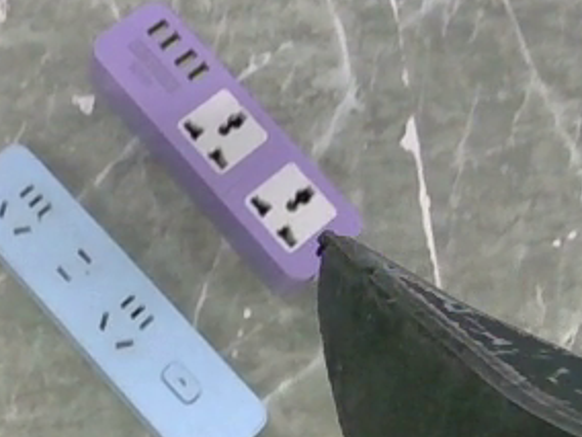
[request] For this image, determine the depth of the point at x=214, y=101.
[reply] About 44.3 cm.
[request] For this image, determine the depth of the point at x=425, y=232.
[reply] About 48.9 cm.
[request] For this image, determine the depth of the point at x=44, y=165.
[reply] About 40.9 cm.
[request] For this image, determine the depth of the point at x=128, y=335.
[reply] About 39.7 cm.
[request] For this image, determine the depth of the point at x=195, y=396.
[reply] About 39.6 cm.
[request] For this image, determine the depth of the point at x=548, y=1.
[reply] About 56.2 cm.
